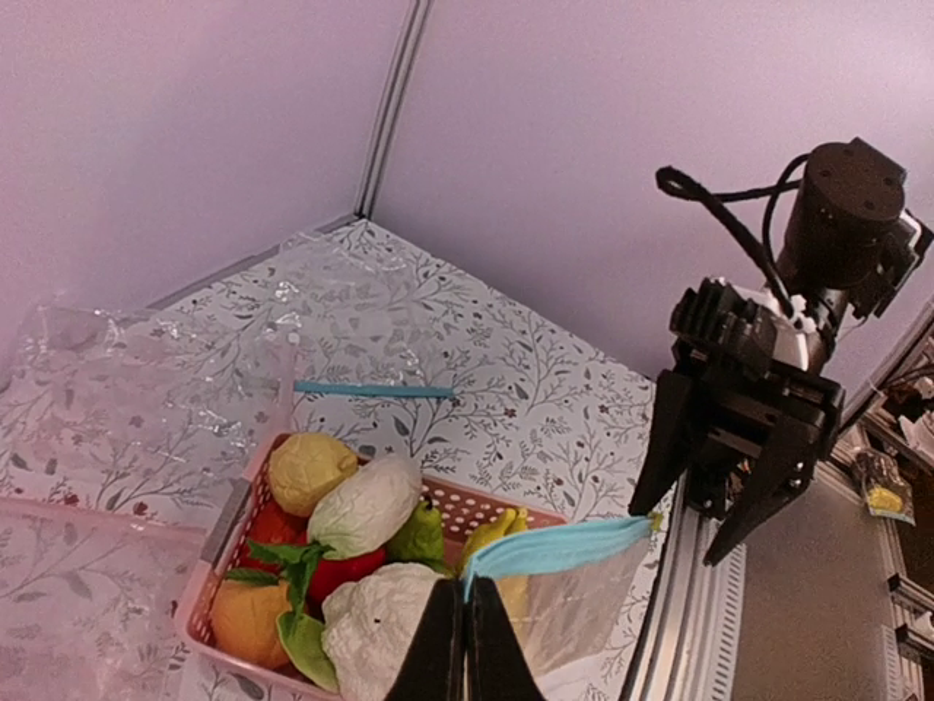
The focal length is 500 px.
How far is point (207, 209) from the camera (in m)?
0.613
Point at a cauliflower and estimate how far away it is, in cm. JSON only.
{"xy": [374, 612], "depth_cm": 27.0}
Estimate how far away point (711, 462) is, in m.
0.654
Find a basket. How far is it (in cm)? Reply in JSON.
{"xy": [464, 507], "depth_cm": 44.3}
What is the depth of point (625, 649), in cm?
42.5
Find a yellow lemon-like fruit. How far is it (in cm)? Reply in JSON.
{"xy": [310, 463], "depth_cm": 35.9}
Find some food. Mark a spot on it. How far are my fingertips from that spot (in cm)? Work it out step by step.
Where the fingertips would meet: at (463, 595), depth ≈ 9.4 cm
Food: at (361, 514), depth ≈ 31.6 cm
Forward = object depth - fingertip depth = 31.6 - 9.4 = 22.2 cm
Right of the fingertips ≈ -6.8 cm
Down from the fingertips ≈ 6.3 cm
Distance = √(forward² + right² + down²) = √(22.2² + (-6.8)² + 6.3²) = 24.1 cm
